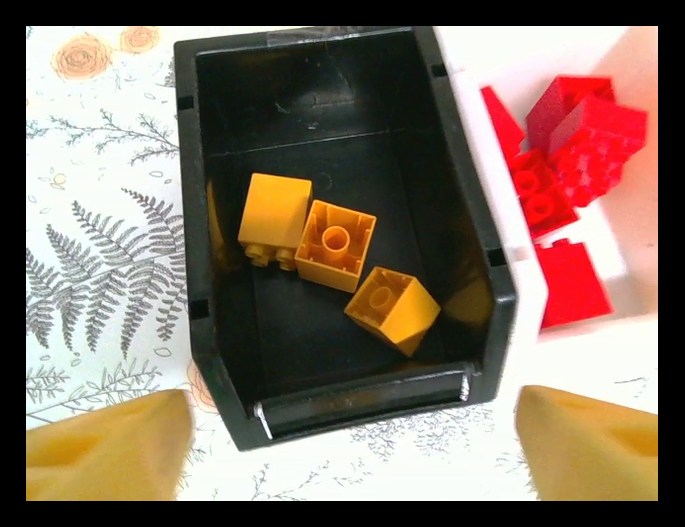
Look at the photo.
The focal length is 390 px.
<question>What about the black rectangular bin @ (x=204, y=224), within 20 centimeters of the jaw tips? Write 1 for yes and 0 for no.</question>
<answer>1</answer>
